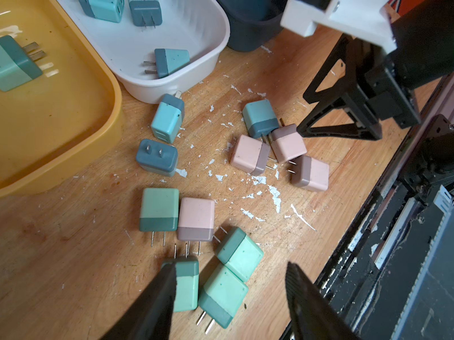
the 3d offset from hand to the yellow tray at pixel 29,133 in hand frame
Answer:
left 9.2 inches, then up 0.7 inches, then forward 6.0 inches
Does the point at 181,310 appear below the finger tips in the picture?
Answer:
yes
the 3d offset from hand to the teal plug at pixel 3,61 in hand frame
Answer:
left 9.8 inches, then up 3.4 inches, then forward 6.8 inches
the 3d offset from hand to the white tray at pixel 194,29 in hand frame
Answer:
left 2.1 inches, then up 5.2 inches, then forward 11.8 inches
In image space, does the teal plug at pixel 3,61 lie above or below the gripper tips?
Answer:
above
